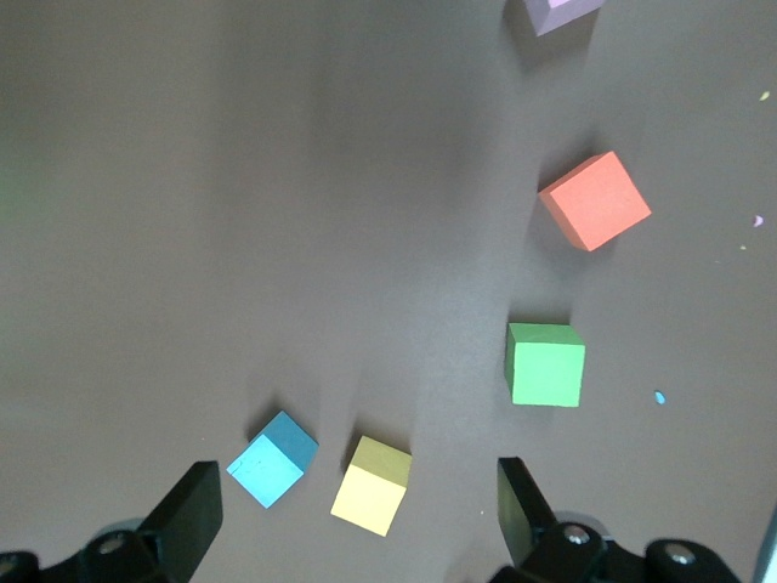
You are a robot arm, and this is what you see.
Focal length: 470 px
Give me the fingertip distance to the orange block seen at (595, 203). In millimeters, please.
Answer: About 321 millimeters.
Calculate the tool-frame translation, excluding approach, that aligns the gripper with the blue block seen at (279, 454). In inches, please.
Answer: Shift 3.9 inches left and 5.4 inches down.
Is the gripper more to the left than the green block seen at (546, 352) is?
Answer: Yes.
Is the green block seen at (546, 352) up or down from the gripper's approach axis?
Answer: Move down.
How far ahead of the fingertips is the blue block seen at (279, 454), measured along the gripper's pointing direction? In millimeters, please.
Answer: Something like 295 millimeters.
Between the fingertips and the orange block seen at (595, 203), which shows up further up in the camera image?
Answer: The orange block seen at (595, 203) is further up in the camera image.
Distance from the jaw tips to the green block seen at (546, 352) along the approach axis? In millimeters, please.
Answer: Approx. 251 millimeters.
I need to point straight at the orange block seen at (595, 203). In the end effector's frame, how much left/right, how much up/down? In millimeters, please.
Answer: Go 184 millimeters right and 108 millimeters up.
